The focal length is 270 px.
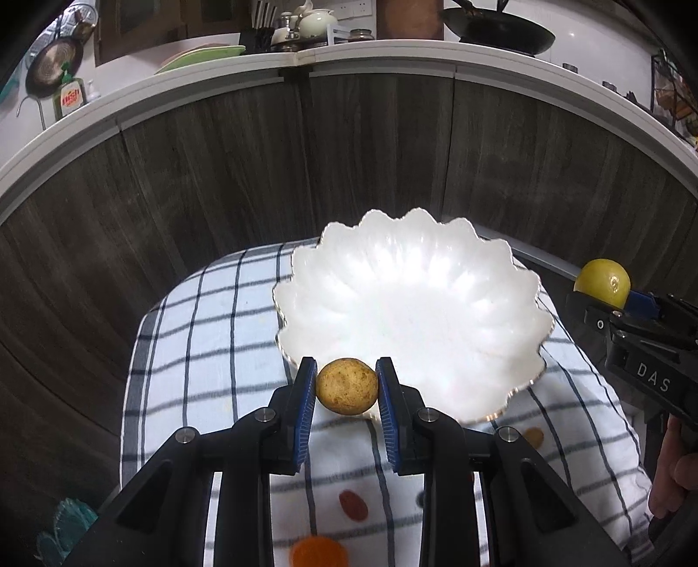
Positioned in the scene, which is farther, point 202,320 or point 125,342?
point 125,342

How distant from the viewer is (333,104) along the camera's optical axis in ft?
1.668

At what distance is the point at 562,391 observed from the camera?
0.210 meters

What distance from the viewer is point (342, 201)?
0.700 meters

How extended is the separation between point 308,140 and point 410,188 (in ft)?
0.986

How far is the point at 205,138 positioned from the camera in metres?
0.402

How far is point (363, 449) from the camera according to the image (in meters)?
0.208

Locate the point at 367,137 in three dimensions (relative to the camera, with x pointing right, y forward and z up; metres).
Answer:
(0.049, 0.531, 0.362)

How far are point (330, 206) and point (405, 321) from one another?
53.8 centimetres

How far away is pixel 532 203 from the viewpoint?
414 mm

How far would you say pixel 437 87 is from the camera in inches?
14.63

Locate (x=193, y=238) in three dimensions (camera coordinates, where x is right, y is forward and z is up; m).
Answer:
(-0.314, 0.480, 0.119)

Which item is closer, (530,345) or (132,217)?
(530,345)

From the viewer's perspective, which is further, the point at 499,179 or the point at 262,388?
the point at 499,179

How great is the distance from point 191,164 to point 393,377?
1.710 feet

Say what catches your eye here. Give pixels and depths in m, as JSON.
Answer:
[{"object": "small brown fruit", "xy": [346, 385], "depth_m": 0.101}]

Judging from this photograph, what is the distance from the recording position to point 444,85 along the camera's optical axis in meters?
0.361

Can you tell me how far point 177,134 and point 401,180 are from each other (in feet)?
1.579
